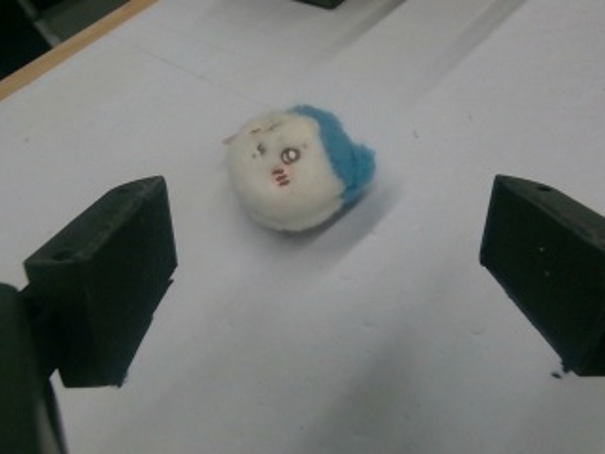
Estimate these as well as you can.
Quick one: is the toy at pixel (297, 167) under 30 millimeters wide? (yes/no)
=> No
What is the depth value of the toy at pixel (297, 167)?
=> The distance from the camera to the toy at pixel (297, 167) is 16.1 centimeters.
